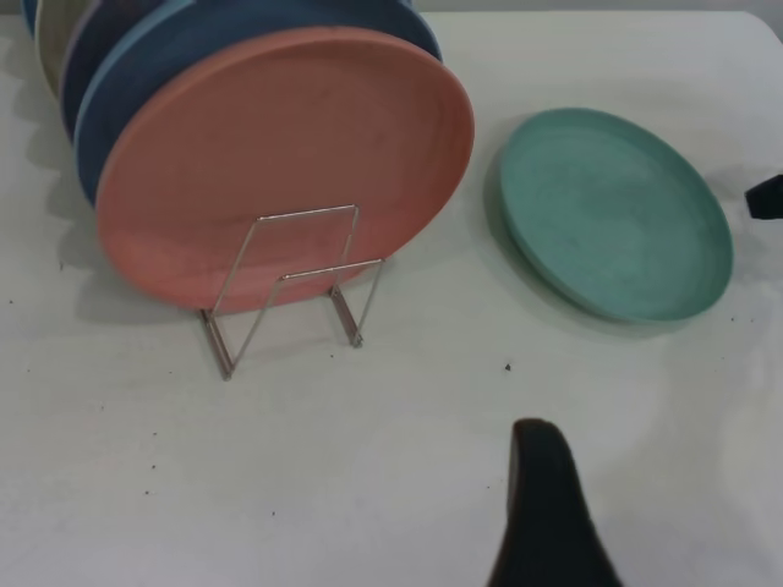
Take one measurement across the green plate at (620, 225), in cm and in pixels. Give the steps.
Actual span ~ 19.9 cm
Opposite edges: (506, 146), (723, 291)
Apparent span = sqrt((723 - 506)**2 + (291 - 146)**2) = 261 px
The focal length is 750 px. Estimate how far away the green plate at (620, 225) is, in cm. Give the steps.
Distance from the camera = focal length * actual span / apparent span = 750 * 19.9 / 261 = 57.2 cm
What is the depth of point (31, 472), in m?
0.374
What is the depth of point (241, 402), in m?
0.427
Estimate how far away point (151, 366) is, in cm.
42.0
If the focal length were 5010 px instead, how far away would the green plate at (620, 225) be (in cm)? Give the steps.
Distance from the camera = focal length * actual span / apparent span = 5010 * 19.9 / 261 = 382.0 cm
